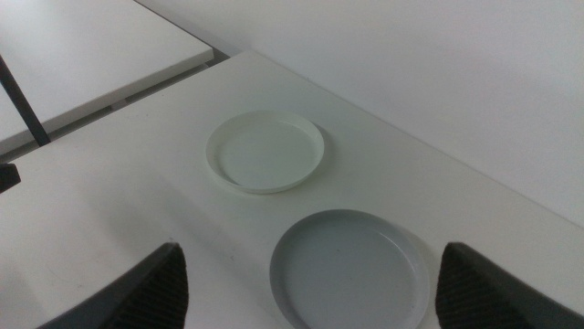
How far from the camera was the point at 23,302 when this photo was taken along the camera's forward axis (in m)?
0.484

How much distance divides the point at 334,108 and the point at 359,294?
349mm

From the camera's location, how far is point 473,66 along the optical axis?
21.68 inches

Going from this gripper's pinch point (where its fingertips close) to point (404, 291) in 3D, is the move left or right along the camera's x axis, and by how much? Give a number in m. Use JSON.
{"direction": "right", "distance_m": 0.126}

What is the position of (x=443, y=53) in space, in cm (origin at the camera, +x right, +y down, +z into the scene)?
(20.8, -15.2, 57.3)

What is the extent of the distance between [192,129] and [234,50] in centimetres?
33.8

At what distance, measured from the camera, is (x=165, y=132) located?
69.0 cm

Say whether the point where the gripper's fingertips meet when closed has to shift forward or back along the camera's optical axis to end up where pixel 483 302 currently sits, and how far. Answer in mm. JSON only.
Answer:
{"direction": "back", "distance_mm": 24}

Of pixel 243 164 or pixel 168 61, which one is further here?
pixel 168 61

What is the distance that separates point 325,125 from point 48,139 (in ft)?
1.491

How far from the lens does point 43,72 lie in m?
0.816

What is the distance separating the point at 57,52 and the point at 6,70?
0.326 meters

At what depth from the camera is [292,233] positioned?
1.760ft

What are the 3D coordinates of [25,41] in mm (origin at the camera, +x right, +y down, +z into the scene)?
(-582, -265, 901)

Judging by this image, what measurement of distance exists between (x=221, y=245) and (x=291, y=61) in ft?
1.433

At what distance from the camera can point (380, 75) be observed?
67.4 cm

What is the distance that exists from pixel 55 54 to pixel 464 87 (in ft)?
2.604

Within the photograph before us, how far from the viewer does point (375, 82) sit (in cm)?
69.1

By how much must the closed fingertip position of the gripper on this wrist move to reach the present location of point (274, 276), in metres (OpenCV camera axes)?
(-0.028, 0.104, 0.378)

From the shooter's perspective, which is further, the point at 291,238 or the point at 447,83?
the point at 447,83

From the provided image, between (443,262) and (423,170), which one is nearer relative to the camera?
(443,262)

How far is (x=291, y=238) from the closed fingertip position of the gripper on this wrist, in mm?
422

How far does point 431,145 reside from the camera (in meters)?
0.668

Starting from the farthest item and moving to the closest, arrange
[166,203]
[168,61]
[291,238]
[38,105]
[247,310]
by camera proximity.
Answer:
[168,61] → [38,105] → [166,203] → [291,238] → [247,310]

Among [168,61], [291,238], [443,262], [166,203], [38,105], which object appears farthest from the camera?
[168,61]

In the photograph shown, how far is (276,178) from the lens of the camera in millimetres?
611

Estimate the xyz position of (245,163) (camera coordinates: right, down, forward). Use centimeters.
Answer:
(-7.1, -0.1, 63.4)
